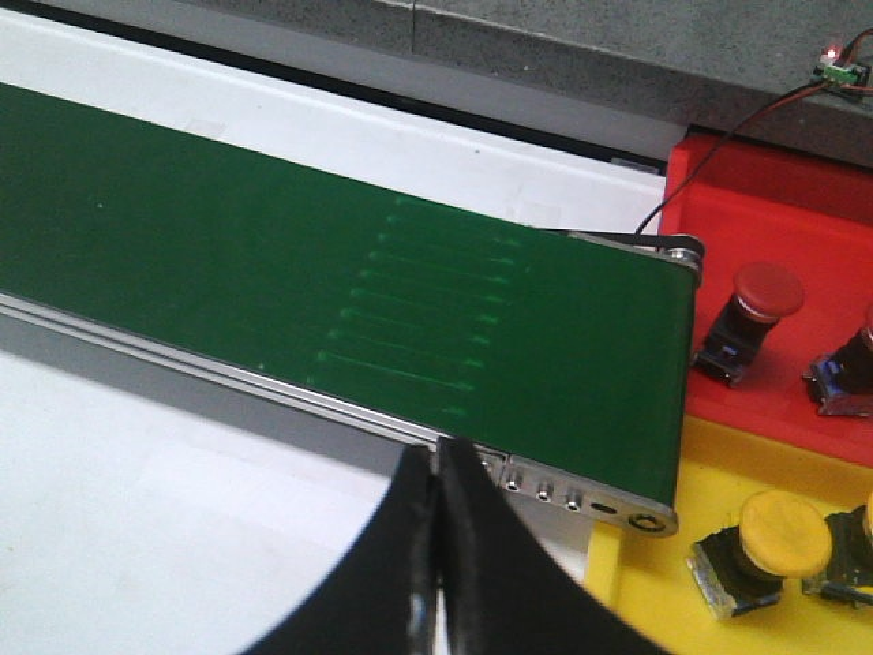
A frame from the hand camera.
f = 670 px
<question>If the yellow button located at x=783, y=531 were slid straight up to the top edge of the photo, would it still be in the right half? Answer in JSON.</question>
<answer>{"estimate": "yes"}</answer>
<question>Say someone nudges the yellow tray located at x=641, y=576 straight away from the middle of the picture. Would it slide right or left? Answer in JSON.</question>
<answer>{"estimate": "right"}</answer>
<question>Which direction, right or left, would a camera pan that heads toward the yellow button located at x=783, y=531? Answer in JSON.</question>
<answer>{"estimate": "right"}</answer>
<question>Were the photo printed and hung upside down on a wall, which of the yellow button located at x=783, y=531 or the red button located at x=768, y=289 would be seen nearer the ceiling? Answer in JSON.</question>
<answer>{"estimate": "the yellow button"}</answer>
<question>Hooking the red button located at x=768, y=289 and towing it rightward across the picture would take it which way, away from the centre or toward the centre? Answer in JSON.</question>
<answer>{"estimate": "away from the centre"}</answer>
